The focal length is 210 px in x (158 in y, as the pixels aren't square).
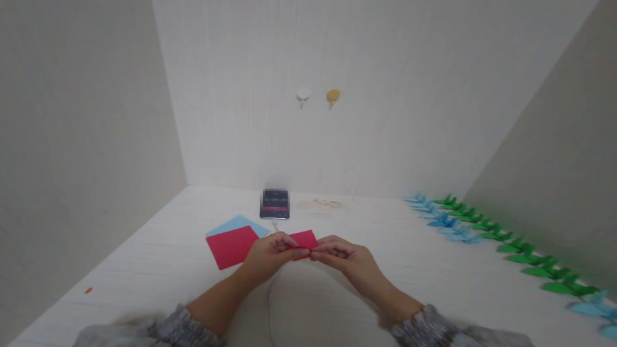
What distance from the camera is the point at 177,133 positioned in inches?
20.73

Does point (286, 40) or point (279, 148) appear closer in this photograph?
point (286, 40)

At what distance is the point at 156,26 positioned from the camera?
38.1cm

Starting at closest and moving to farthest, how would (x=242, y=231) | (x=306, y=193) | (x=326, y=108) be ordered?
(x=242, y=231) < (x=326, y=108) < (x=306, y=193)

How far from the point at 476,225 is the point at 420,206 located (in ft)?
0.392

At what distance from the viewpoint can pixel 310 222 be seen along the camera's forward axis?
544mm

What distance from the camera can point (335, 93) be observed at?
0.508 meters

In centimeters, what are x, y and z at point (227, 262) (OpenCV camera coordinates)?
(-15.2, 22.0, 37.9)

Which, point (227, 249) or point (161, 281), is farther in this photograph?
point (227, 249)

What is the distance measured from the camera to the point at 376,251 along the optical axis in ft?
1.561

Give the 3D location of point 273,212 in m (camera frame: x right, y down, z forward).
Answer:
(-0.095, 0.135, 0.542)

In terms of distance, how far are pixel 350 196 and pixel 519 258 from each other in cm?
36.3

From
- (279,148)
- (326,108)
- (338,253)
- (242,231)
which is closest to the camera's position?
(338,253)

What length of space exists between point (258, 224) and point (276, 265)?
7.55 inches

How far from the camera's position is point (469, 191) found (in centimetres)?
72.7

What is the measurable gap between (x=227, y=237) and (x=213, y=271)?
0.096 metres

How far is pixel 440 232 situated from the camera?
22.87 inches

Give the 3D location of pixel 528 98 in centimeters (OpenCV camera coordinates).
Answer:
(47.1, -22.1, 56.3)

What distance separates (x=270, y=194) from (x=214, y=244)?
0.245 metres

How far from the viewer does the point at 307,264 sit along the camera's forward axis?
395 mm

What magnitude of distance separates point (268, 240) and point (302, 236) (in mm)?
62

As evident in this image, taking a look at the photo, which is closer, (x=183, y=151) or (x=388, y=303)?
(x=388, y=303)

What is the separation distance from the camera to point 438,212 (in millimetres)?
641
